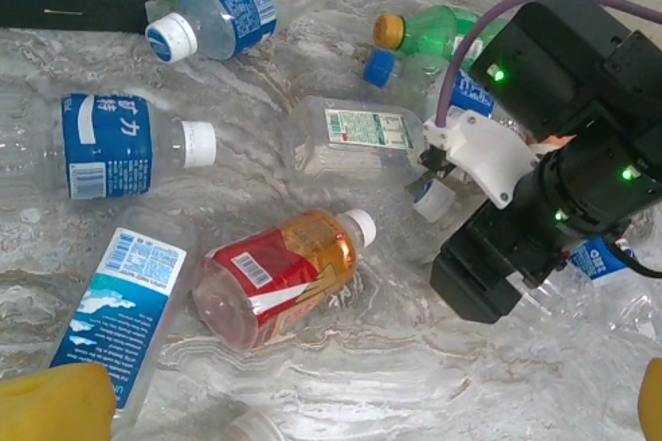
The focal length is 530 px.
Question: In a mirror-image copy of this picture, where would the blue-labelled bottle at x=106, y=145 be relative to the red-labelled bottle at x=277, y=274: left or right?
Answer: right

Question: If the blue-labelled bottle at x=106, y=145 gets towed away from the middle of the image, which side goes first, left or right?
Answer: left

